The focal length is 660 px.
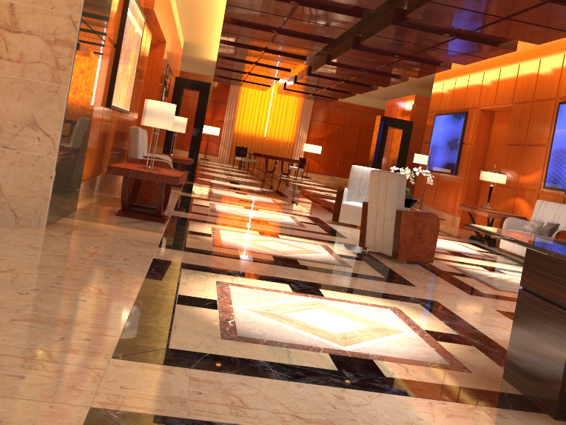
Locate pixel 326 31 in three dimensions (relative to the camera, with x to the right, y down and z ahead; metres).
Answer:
(0.80, -3.31, 11.79)

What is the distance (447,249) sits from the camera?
9453 mm

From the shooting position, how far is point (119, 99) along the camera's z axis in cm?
850

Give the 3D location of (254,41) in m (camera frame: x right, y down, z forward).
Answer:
(-0.65, -3.81, 14.45)

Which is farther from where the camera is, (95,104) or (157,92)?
(157,92)

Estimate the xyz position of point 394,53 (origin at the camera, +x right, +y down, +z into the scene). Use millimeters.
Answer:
(2300, -3264, 13271)

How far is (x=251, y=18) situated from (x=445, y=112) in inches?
246

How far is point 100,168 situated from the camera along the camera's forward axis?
8300 millimetres

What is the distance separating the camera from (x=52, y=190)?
551 cm

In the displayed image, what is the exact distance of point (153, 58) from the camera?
1306cm

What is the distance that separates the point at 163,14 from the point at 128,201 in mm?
5652

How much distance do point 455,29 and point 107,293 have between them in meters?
8.17

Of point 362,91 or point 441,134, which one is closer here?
point 441,134

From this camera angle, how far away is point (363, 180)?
10563 mm

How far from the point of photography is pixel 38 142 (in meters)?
5.43

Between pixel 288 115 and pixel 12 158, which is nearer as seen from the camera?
pixel 12 158

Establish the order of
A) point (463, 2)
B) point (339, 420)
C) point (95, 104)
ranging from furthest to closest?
point (463, 2) → point (95, 104) → point (339, 420)

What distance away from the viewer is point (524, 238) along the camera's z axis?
3543mm

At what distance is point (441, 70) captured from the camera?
1385 cm

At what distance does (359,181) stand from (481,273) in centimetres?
343

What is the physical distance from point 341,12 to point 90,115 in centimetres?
508

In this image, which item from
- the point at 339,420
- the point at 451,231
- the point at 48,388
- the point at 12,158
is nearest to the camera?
the point at 48,388

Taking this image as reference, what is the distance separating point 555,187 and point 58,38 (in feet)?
26.7
